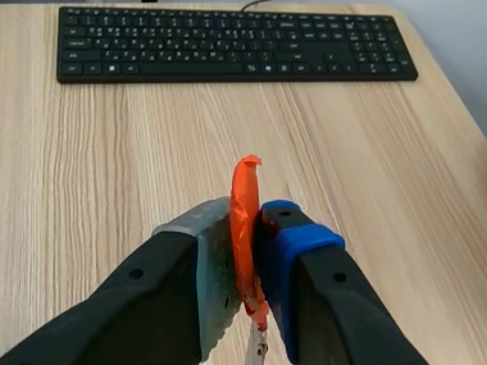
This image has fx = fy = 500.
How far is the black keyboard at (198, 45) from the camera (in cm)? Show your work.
Physical span ~ 40.9 cm
Edge pixels: (59, 45), (405, 45)
Apparent span = 405 - 59 = 346 px
Distance = focal length * physical span / apparent span = 500 * 40.9 / 346 = 59.1 cm
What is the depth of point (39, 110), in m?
0.49
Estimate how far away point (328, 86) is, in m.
0.59
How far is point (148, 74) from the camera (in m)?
0.53
